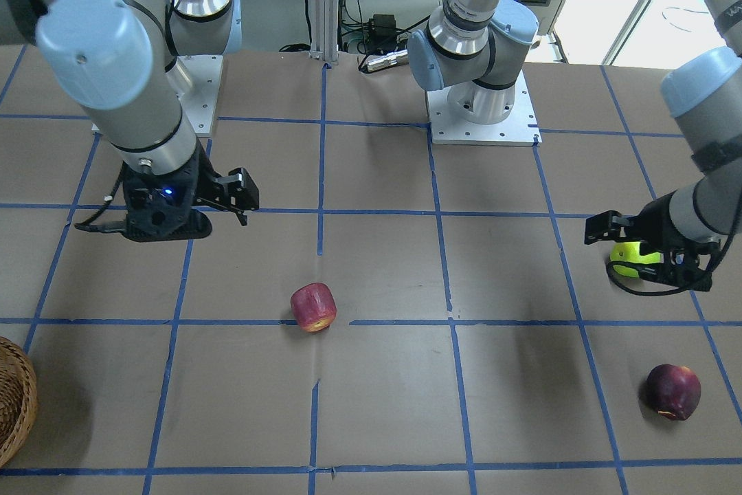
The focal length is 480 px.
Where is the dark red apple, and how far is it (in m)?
(673, 391), 0.758 m
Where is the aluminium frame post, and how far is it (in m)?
(324, 14), 1.090 m
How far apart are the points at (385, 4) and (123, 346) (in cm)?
215.8
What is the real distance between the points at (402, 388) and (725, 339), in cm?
60.2
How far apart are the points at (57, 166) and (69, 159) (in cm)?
2.6
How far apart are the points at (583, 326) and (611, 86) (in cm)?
68.4
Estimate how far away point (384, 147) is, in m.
1.06
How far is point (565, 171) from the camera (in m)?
1.05
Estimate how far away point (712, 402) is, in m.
0.81
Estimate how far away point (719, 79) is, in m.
0.49
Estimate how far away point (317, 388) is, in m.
0.80
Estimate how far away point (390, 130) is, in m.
1.09
